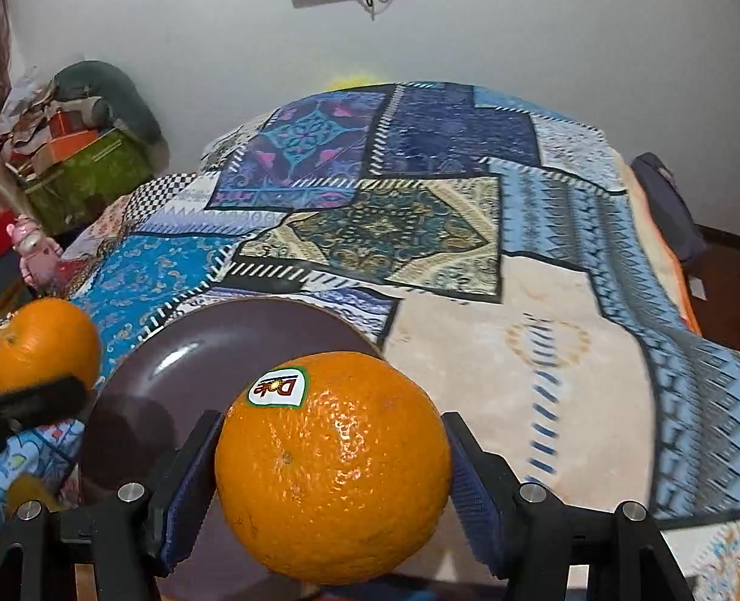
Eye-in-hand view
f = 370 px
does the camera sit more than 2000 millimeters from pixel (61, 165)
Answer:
No.
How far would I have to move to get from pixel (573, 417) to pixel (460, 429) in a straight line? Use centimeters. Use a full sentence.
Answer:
The Euclidean distance from pixel (573, 417) to pixel (460, 429) measures 10.8 centimeters.
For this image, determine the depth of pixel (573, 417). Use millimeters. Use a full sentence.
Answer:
From where the picture was taken, pixel (573, 417) is about 168 millimeters away.
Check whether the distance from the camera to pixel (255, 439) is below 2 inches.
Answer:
No.
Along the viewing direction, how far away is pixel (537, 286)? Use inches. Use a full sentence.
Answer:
The estimated depth of pixel (537, 286) from the camera is 11.9 inches.
